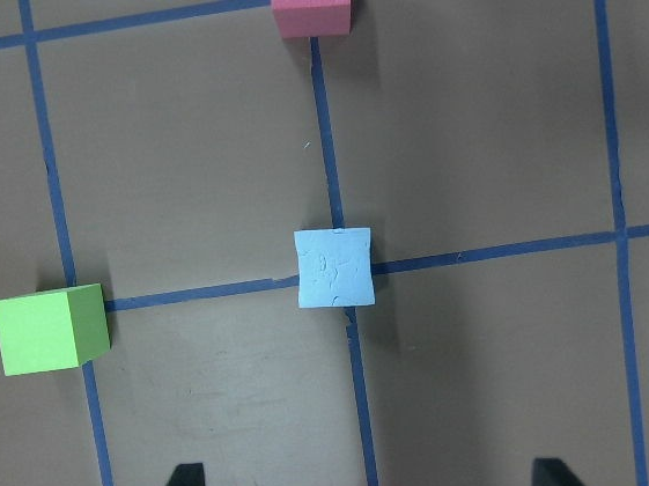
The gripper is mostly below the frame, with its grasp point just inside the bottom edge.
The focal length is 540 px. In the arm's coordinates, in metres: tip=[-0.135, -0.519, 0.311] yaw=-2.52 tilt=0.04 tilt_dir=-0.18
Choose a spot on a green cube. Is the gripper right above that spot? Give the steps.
Green cube: pixel (49, 330)
Going straight down, the gripper lands at: (347, 316)
Error right in the picture: about -0.240 m
Error up in the picture: about -0.002 m
Picture right, in the arm's axes = (cos(yaw), sin(yaw)) = (cos(-2.52), sin(-2.52)) = (-0.813, -0.582)
Picture up, in the arm's axes = (-sin(yaw), cos(yaw)) = (0.582, -0.813)
Move = error right * picture right + error up * picture up = -0.240 * (-0.813, -0.582) + (-0.002) * (0.582, -0.813) = (0.194, 0.141) m
New position = tip + move = (-0.135, -0.519) + (0.194, 0.141) = (0.059, -0.378) m
Length of the move = sqrt(0.194^2 + 0.141^2) = 0.240 m
Lined up (within 0.02 m)? 0.240 >= 0.02, so no
